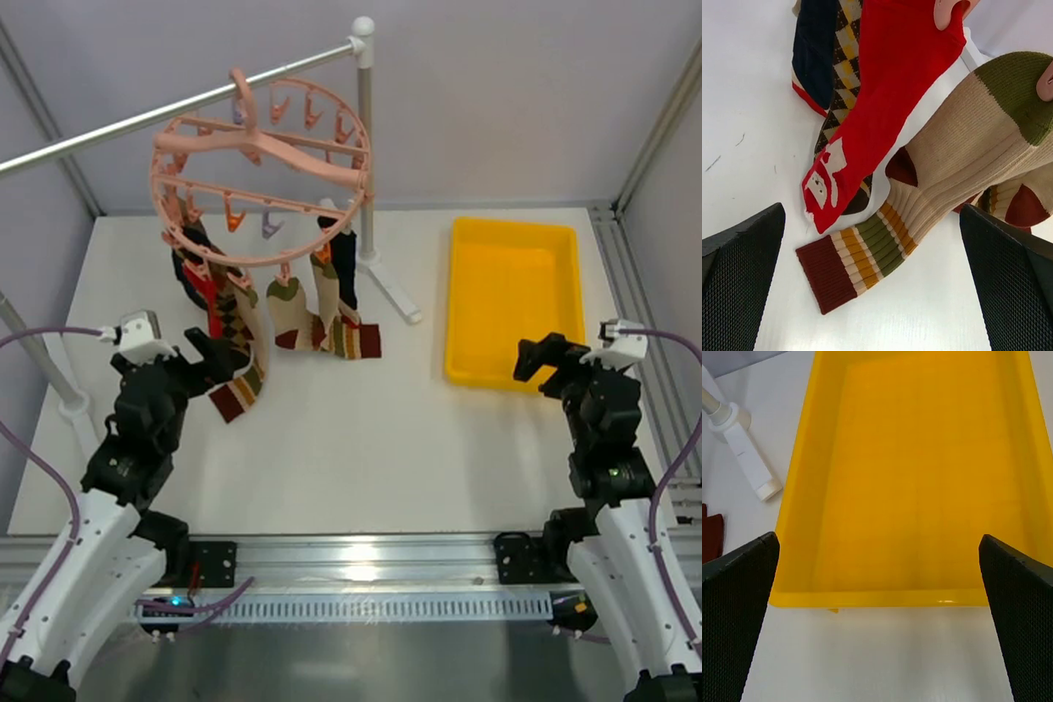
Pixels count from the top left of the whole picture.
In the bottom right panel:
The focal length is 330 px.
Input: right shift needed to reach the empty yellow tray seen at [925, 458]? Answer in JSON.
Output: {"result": true}
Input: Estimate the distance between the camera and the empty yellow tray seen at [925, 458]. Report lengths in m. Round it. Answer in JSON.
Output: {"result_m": 0.37}
